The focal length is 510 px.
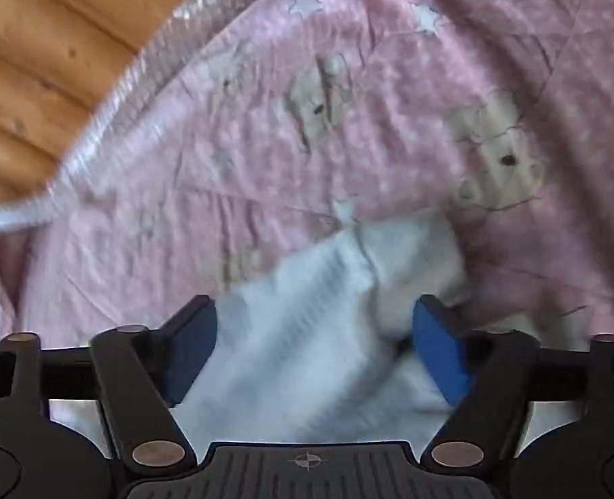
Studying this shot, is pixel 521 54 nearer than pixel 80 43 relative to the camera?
Yes

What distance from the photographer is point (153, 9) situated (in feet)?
1.156

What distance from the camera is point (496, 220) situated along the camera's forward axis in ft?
0.598

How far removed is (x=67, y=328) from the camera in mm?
404

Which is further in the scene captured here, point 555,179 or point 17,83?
point 17,83

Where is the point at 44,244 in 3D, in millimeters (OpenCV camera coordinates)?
(-296, -1, 516)

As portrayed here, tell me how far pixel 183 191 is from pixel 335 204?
0.148 meters

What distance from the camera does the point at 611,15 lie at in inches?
6.76

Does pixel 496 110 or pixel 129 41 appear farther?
pixel 129 41

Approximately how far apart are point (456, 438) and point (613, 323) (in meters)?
0.107

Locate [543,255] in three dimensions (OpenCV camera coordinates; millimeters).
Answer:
(83, 3, 164)

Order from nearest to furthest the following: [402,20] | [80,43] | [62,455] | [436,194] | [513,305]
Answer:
[62,455]
[513,305]
[436,194]
[402,20]
[80,43]

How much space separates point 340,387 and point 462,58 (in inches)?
6.26

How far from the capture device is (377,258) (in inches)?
7.12

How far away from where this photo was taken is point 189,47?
0.367 m

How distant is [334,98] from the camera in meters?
0.275

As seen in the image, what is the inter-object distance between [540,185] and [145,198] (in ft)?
0.995

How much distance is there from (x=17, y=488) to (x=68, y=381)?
3.2 centimetres

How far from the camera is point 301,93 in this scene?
297 mm

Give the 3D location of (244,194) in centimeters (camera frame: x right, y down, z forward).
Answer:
(-3.7, -3.2, 29.8)

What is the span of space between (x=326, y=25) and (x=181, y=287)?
0.624 ft

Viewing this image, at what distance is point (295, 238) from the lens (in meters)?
0.253

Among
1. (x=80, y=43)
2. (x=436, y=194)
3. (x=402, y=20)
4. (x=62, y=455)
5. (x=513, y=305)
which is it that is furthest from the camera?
(x=80, y=43)
